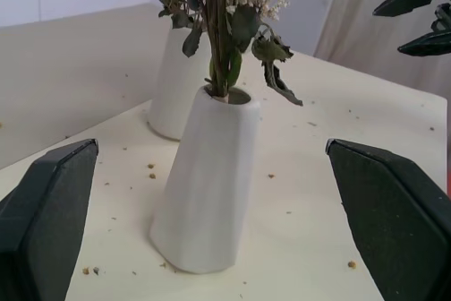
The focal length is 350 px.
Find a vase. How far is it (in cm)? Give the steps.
Location: (199, 213)
Opposite edges: (170, 172), (248, 187)
Size in the image = √((248 - 170)² + (187 - 172)²) = 79 px
Actual size ≈ 5.9 cm
Distance = focal length × actual size / size in the image = 350 × 5.9 / 79 = 26.1 cm
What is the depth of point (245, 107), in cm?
23.0
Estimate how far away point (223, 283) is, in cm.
27.2
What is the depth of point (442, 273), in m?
0.061
